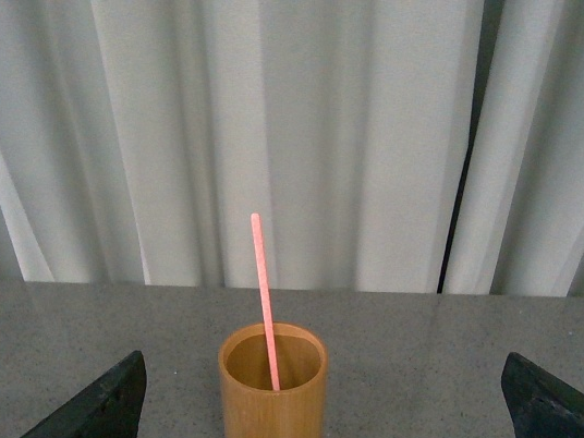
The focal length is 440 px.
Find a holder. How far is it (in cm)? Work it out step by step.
Pixel: (271, 426)
Edge pixels: (223, 414), (323, 414)
Size in pixels = 323 - 223 = 100 px
Real size ~ 7.4 cm
Distance = focal length * real size / size in pixels = 440 * 7.4 / 100 = 32.6 cm
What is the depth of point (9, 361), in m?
0.52
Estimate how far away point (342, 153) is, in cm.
57.1
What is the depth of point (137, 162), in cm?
55.9
